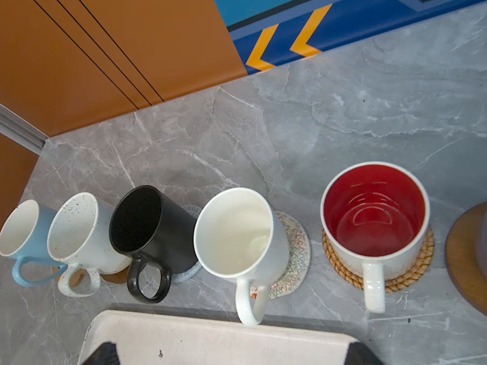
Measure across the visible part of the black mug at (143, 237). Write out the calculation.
True size ≈ 11.3 cm
Opposite edges: (114, 210), (181, 272)
Apparent size = √((181 - 114)² + (272 - 210)²) = 91 px
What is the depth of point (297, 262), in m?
0.332
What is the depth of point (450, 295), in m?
0.265
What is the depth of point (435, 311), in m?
0.264
